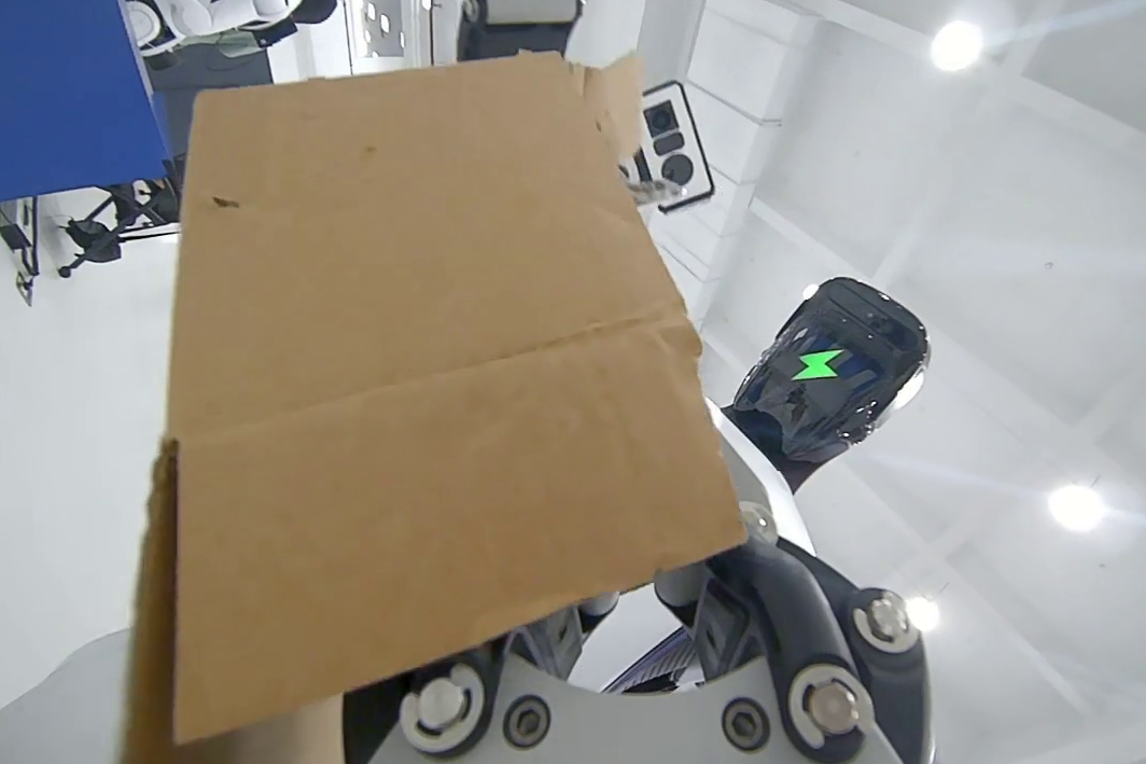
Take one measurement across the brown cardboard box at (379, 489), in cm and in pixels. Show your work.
Physical span ≈ 7.7 cm
Edge pixels: (156, 470), (738, 522)
Apparent span = sqrt((738 - 156)^2 + (522 - 470)^2) = 584 px
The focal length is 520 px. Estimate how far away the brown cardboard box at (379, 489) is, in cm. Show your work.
Distance = focal length * physical span / apparent span = 520 * 7.7 / 584 = 6.9 cm
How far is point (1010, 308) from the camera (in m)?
4.164
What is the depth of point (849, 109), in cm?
460.9
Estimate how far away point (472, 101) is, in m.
0.104
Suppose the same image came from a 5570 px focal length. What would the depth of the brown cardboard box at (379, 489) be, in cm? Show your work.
Distance = focal length * physical span / apparent span = 5570 * 7.7 / 584 = 73.4 cm
